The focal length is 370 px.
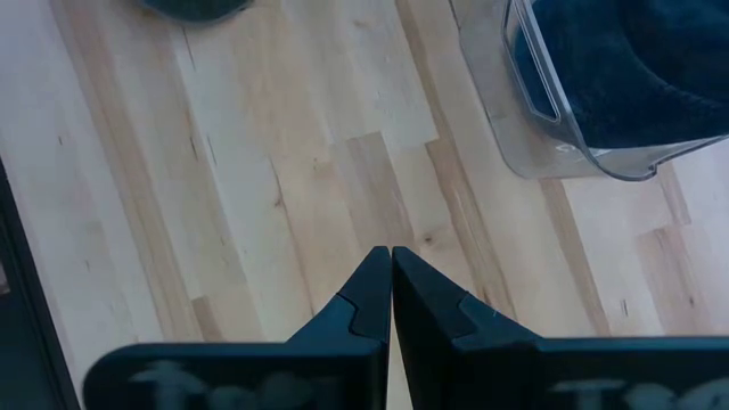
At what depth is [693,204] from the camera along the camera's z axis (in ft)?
0.982

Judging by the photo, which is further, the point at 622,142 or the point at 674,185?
the point at 674,185

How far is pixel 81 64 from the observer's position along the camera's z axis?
264 mm

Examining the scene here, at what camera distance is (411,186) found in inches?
11.05

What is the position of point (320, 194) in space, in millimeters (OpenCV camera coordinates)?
(-32, -9, 275)

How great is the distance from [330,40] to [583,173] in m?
0.215

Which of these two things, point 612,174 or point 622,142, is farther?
point 622,142

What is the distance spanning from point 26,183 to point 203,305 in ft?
0.496

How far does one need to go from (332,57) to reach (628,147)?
218 mm

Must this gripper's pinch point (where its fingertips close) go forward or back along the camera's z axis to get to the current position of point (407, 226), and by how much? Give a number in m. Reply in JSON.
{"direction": "forward", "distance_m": 0.170}

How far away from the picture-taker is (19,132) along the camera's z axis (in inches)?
10.21

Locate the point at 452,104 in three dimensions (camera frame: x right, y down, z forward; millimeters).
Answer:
(69, -79, 286)

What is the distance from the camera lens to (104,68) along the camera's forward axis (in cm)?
26.6

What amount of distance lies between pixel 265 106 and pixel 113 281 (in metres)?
0.167

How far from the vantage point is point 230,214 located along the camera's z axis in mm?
269

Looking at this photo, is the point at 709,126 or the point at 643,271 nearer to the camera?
the point at 709,126

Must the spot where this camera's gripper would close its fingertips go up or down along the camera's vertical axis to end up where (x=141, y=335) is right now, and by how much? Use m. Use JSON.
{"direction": "down", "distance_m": 0.074}

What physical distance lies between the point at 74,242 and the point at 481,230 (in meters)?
0.297

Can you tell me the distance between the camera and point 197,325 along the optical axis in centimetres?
26.4

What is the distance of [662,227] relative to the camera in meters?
0.296

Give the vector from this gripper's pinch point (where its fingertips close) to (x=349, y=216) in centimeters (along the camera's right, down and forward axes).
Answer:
(-2.2, -1.1, 16.7)

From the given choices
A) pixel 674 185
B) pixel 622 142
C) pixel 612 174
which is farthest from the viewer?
pixel 674 185

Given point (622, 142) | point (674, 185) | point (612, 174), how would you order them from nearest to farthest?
point (612, 174)
point (622, 142)
point (674, 185)

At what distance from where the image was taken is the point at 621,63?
22.4 centimetres

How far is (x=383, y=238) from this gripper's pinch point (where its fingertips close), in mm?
168

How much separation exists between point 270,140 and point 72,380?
0.219 m

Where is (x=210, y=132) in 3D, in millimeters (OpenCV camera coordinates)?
(-113, -54, 270)
